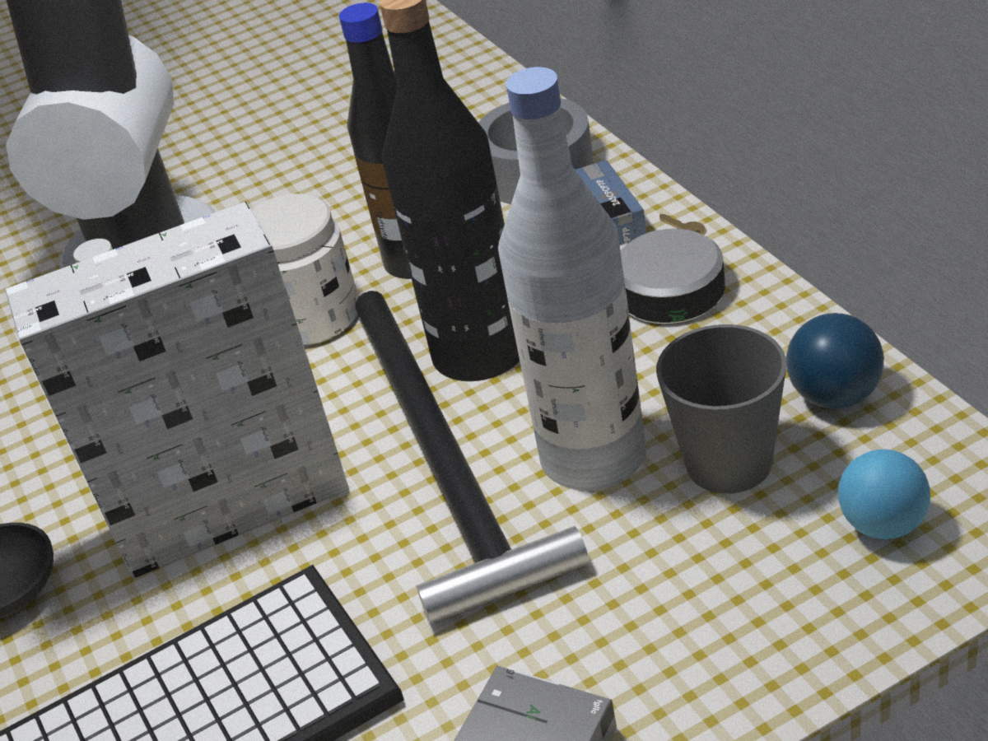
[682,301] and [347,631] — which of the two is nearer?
[347,631]

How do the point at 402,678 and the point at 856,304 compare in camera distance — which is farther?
the point at 856,304

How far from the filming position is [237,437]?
39.47 inches

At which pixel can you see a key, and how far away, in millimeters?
(687, 226), 1238 millimeters

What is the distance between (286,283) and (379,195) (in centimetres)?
10.9

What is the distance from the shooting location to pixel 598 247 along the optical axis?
35.97 inches

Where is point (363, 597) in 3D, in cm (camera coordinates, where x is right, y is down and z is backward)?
(-8.6, 15.0, -98.9)

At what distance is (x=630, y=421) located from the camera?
1008 mm

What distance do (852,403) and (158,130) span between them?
599 millimetres

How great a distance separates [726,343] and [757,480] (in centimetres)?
9.4

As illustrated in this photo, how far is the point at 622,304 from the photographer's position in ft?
3.131

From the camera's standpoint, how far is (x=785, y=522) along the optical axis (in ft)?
3.213

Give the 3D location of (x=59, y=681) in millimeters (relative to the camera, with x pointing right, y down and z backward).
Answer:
(-284, 203, -977)

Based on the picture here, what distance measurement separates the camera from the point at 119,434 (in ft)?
3.161

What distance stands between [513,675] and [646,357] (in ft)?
1.065

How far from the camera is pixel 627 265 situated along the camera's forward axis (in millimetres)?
1158

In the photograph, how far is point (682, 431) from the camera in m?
0.978

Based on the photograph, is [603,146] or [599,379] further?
[603,146]
